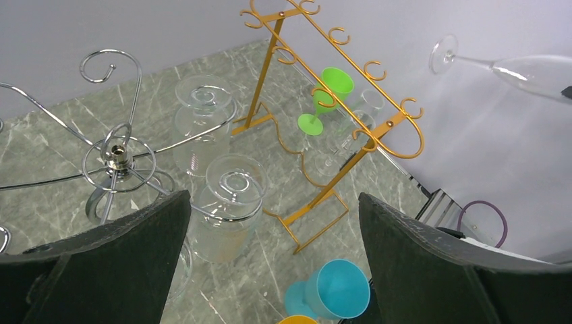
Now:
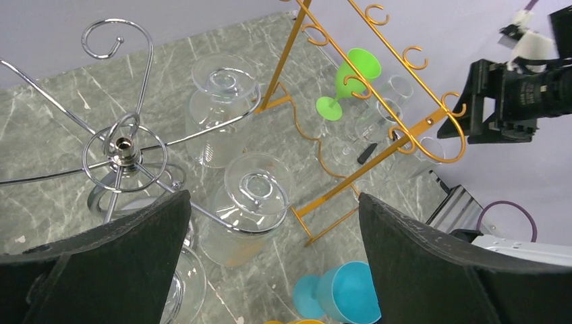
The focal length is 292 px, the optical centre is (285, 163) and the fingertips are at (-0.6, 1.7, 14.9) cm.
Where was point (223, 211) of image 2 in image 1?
[208, 207]
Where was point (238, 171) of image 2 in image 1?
[218, 171]
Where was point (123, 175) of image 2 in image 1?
[118, 179]
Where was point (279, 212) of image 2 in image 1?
[255, 201]
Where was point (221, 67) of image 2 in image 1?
[201, 85]
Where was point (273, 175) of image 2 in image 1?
[249, 172]
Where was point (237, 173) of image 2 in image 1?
[217, 172]
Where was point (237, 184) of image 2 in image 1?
[217, 181]
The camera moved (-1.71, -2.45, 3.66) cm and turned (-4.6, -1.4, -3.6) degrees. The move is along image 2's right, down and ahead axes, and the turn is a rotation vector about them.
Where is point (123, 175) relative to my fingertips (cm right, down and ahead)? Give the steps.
In image 1: (118, 179)
Lens distortion: small
With the camera's turn undone = (118, 179) rotated by (4.6, 1.4, 3.6) degrees = (127, 145)
Disparity in y = 145 - 175 = -30 px
Pixels from centre = 145 - 163 = -18 px
Depth = (focal length * move down - pixels from centre * move ahead) / disparity = (292 * (-2.45) - (-18) * 3.66) / (-30) = (-715.4 - (-65.88)) / (-30) = -649.52 / (-30) = 21.7 cm
Right of the camera = (x - centre x) * depth / focal length = (123 - 285) * 21.7 / 292 = -12.0 cm
Down from the camera = (y - centre y) * depth / focal length = (175 - 163) * 21.7 / 292 = 0.9 cm
Offset = (right, down, depth) - fingertips = (-12.0, 0.9, 21.7) - (-0.6, 1.7, 14.9) = (-11.4, -0.8, 6.8) cm
Is that point where the fingertips would close? no
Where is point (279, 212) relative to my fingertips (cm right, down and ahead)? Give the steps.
In image 1: (255, 201)
Lens distortion: small
With the camera's turn undone = (255, 201) rotated by (4.6, 1.4, 3.6) degrees = (261, 176)
Disparity in y = 176 - 212 = -36 px
Pixels from centre = 176 - 163 = 13 px
Depth = (focal length * move down - pixels from centre * move ahead) / disparity = (292 * (-2.45) - 13 * 3.66) / (-36) = (-715.4 - 47.58) / (-36) = -762.98 / (-36) = 21.2 cm
Right of the camera = (x - centre x) * depth / focal length = (279 - 285) * 21.2 / 292 = -0.4 cm
Down from the camera = (y - centre y) * depth / focal length = (212 - 163) * 21.2 / 292 = 3.6 cm
Offset = (right, down, depth) - fingertips = (-0.4, 3.6, 21.2) - (-0.6, 1.7, 14.9) = (0.2, 1.9, 6.3) cm
Is that point where the fingertips would close? no
